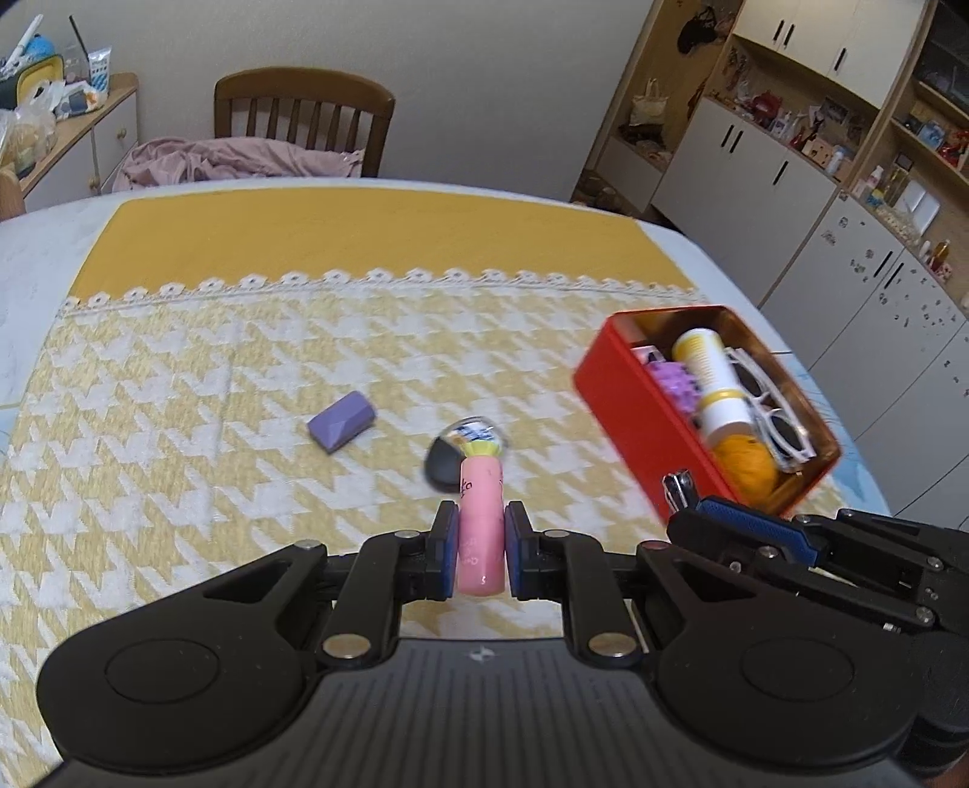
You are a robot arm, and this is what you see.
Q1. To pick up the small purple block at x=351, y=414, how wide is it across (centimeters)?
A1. I'd put it at 2.3 centimeters.

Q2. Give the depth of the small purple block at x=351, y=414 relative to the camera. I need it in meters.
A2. Close to 0.253 meters.

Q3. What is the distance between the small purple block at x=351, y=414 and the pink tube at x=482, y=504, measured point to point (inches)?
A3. The distance is about 5.2 inches.

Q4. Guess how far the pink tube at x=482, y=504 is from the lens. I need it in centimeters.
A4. Around 14.8 centimeters.

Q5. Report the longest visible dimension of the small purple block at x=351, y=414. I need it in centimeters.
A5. Best guess, 3.8 centimeters.

